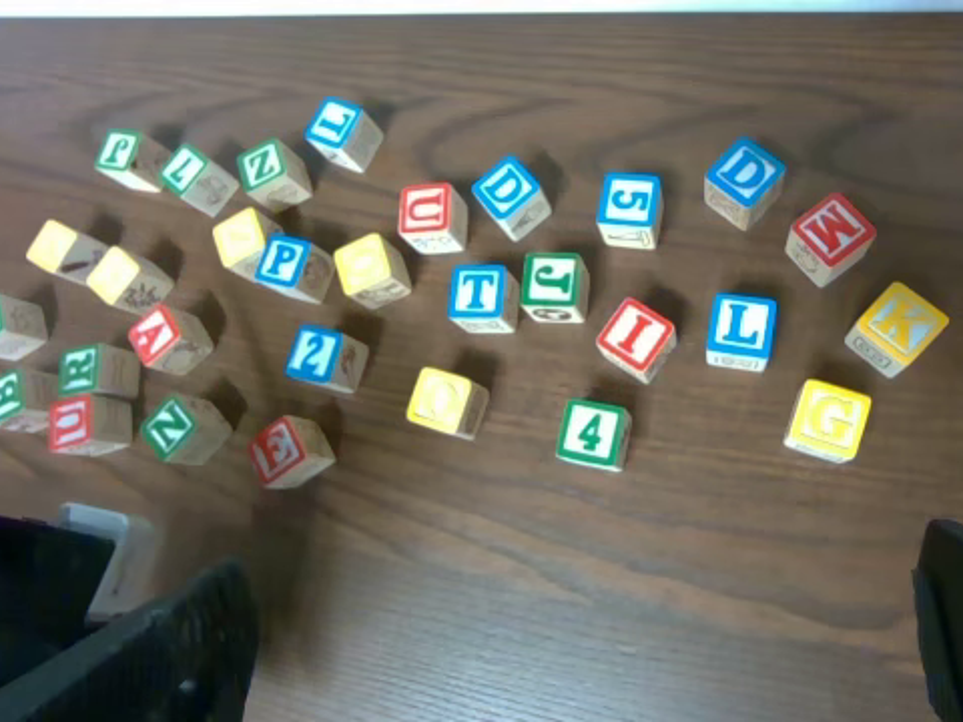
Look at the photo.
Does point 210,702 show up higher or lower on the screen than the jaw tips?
Lower
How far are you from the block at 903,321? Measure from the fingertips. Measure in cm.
About 27 centimeters
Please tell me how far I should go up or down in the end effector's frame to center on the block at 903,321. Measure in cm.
4 centimeters down
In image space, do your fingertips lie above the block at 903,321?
No
